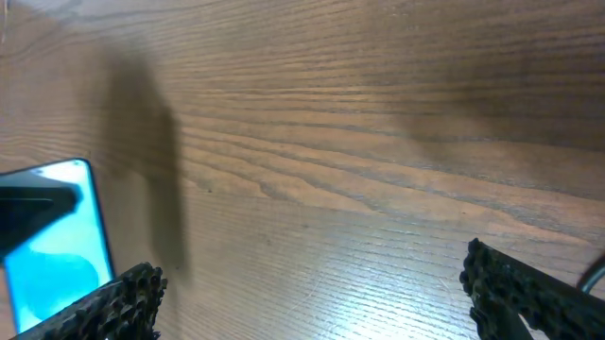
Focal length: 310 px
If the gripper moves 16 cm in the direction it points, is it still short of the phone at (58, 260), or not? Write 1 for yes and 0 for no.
0

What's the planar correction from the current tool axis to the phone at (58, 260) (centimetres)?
Left: 19.0 cm; down: 9.3 cm.

